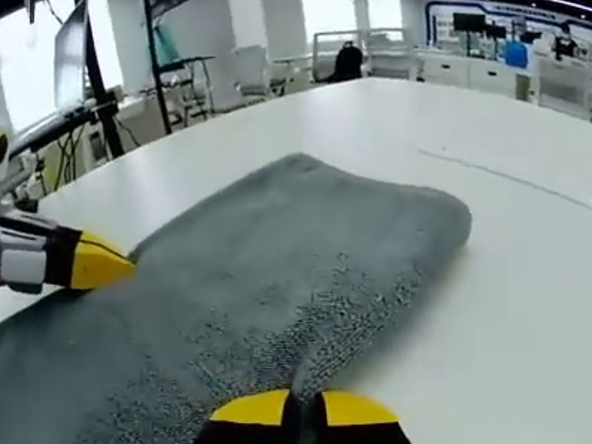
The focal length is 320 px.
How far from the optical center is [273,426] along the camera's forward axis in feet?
0.252

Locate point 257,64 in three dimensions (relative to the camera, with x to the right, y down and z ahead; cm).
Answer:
(-40.8, -169.5, 306.5)

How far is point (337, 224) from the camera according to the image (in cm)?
19.1

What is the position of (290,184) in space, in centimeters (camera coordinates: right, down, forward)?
(-0.4, -2.9, 24.0)

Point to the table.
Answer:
(577, 304)

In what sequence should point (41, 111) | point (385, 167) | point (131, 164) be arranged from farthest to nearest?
point (41, 111) > point (131, 164) > point (385, 167)

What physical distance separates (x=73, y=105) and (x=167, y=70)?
4.218 ft

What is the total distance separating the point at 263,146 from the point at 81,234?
280 mm

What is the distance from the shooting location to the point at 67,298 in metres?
0.164

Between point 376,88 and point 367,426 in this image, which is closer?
point 367,426

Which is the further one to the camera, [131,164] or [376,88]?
[376,88]

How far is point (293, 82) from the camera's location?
328.2 centimetres

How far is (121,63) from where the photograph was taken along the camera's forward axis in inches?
137.82

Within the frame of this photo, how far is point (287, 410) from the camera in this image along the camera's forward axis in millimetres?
90

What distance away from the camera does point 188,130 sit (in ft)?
1.954

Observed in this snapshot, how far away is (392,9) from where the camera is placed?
5.492 m

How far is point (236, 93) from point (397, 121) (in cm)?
298.7

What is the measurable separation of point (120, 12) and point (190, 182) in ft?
15.511
